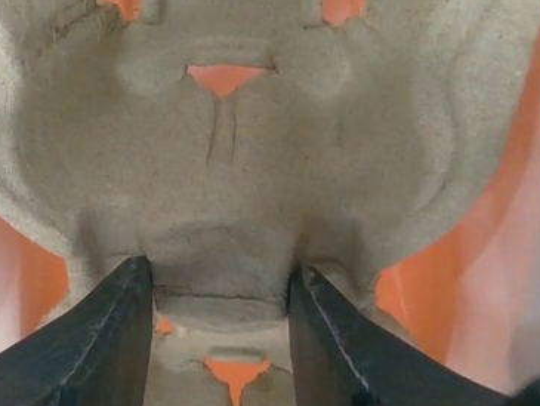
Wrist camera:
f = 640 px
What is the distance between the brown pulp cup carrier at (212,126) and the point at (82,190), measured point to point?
2.9 cm
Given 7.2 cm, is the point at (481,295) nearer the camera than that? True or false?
false
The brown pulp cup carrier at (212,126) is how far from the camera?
13.1 cm
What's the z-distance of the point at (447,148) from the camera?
12.3 cm
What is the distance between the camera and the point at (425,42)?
11.6 cm
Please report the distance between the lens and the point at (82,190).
12.8 cm
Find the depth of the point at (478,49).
11.4 cm
